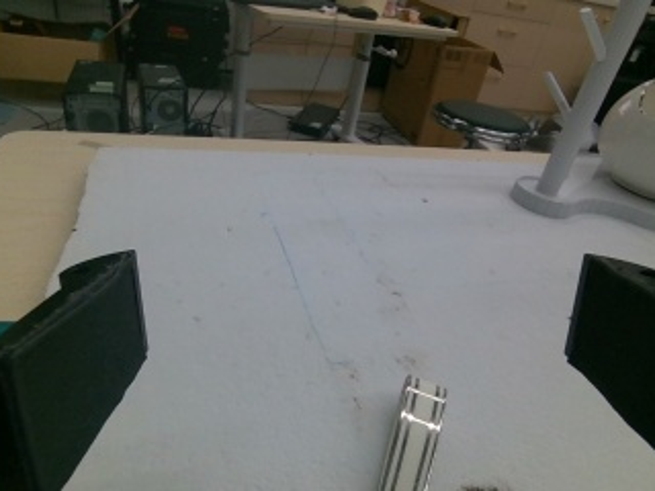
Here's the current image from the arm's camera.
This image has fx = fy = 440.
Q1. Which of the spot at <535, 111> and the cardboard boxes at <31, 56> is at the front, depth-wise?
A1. the cardboard boxes at <31, 56>

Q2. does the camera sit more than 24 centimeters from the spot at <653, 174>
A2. Yes.

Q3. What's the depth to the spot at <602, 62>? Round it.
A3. The camera is 35 centimeters from the spot at <602, 62>.

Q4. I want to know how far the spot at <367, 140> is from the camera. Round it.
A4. Around 241 centimeters.

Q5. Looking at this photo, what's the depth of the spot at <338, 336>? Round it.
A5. The camera is 24 centimeters from the spot at <338, 336>.

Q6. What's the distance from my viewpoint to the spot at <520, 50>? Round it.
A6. 295 centimeters or so.

